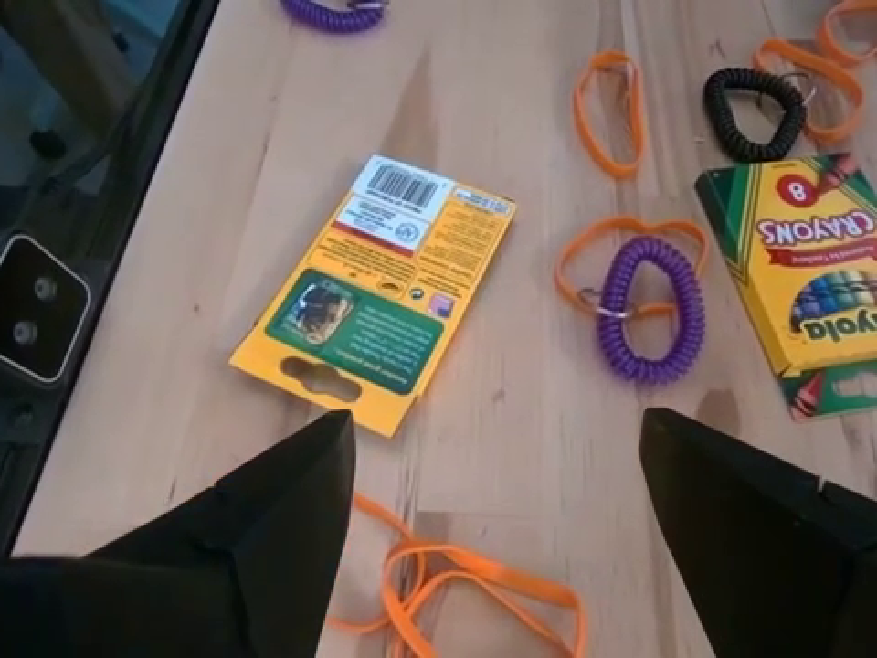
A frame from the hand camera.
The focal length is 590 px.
[request] How far does the hand need to go straight ahead to be even with the yellow-and-green crayon box at [841, 302]? [cm]
[reply] 13cm
[request] Relative to the gripper, how far over to the left or right is the yellow-and-green crayon box at [841, 302]? [cm]
[reply] 14cm right
